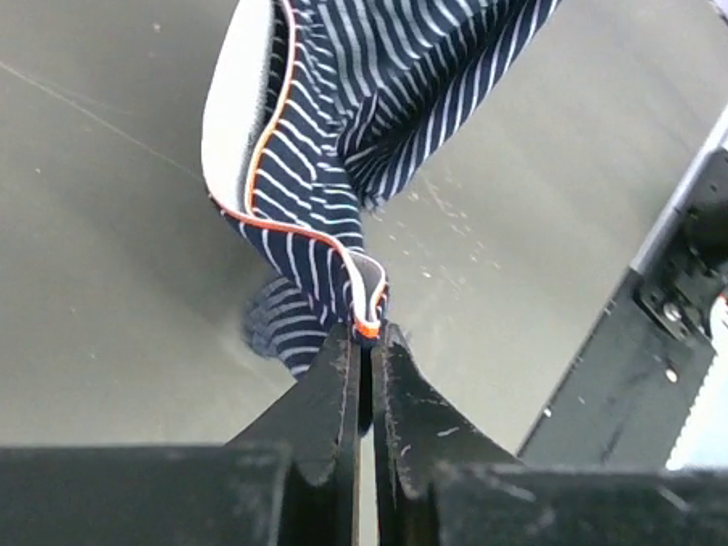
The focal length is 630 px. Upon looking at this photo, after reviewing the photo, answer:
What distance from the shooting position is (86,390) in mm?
342

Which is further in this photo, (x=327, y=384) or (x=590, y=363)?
(x=590, y=363)

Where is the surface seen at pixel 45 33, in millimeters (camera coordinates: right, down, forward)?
(-187, -141, 364)

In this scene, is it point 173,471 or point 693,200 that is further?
point 693,200

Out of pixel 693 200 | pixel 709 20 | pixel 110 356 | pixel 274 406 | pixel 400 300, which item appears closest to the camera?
pixel 274 406

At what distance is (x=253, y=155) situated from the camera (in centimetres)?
16.7

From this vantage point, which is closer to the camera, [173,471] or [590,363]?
[173,471]

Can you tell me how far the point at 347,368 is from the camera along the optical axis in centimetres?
11.3

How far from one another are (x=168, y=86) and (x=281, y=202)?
0.255 metres

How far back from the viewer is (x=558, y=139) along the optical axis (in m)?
0.516

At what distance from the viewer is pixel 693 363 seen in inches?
20.70

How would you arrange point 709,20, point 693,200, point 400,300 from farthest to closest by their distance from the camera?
point 709,20
point 693,200
point 400,300

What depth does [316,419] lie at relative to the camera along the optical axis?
89 mm

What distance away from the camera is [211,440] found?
1.196ft

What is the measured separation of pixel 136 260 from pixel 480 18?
0.768 feet

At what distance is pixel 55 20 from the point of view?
36.7cm

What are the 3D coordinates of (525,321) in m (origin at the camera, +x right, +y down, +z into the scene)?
(0.121, 0.036, 0.470)

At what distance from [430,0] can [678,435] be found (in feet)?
1.414

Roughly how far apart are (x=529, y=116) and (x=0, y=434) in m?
0.426

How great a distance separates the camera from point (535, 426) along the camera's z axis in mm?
459

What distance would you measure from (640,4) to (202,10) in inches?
16.66

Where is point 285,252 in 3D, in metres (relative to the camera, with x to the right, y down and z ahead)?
(-0.019, -0.005, 0.154)

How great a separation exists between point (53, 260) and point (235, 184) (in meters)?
0.230
